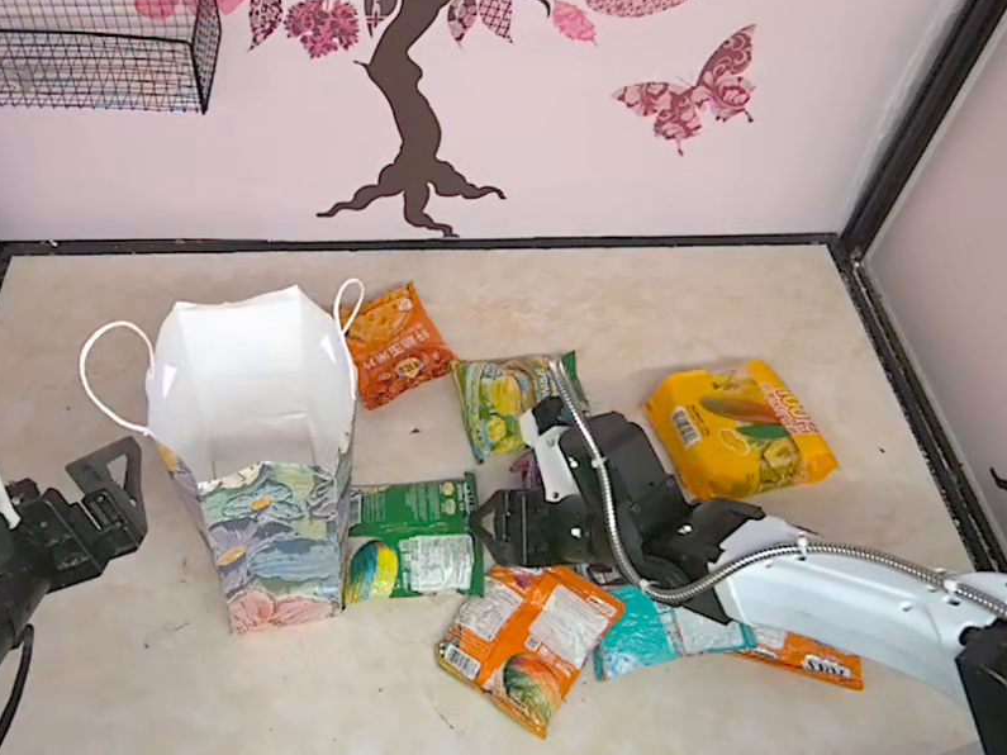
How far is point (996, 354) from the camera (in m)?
1.14
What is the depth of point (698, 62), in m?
1.11
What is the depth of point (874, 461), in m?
1.03
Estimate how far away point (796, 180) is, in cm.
123.9
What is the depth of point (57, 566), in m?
0.58
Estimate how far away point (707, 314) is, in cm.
116.1
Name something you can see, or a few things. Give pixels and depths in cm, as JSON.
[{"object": "black wire basket", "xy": [82, 32], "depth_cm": 81.4}]
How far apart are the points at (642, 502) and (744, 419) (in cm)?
36.4
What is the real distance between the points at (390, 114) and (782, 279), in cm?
55.7
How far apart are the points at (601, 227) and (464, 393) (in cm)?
38.0
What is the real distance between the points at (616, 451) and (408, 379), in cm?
41.2
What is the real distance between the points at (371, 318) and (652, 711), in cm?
52.8
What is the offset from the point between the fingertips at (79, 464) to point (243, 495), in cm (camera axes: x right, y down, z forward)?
11.0, 3.4, 6.4
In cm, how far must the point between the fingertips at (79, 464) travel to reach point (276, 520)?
18.1
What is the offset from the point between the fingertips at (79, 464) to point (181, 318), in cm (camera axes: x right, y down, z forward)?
3.9, -10.8, 16.1
